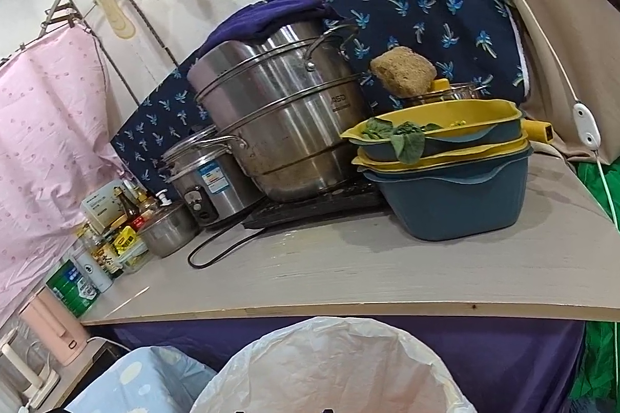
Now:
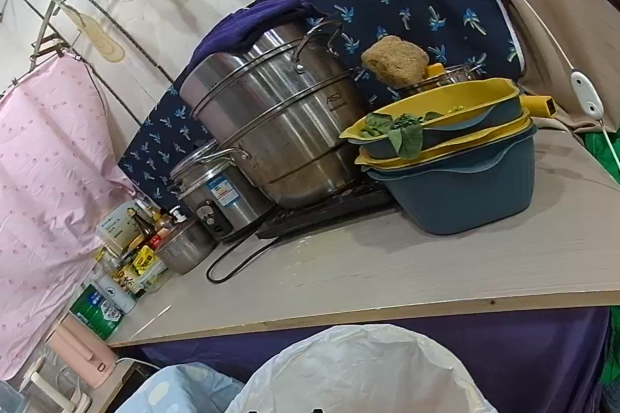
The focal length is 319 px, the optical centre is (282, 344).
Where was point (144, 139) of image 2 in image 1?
[140, 120]
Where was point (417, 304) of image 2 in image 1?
[401, 302]
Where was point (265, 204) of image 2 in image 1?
[254, 195]
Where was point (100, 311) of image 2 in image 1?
[76, 287]
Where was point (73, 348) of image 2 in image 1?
[46, 323]
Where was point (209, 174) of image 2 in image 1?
[202, 160]
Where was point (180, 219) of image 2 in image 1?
[166, 202]
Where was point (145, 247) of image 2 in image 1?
[127, 227]
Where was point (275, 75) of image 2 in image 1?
[284, 70]
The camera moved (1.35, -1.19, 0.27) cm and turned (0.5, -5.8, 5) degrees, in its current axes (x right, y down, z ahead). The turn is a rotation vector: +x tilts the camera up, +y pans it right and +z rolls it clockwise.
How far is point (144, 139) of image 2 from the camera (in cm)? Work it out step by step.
In image 1: (140, 120)
Lens distortion: too large to triangulate
Depth ≈ 92.8 cm
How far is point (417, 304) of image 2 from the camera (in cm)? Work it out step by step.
In image 1: (401, 302)
Lens distortion: too large to triangulate
Depth ≈ 27.3 cm
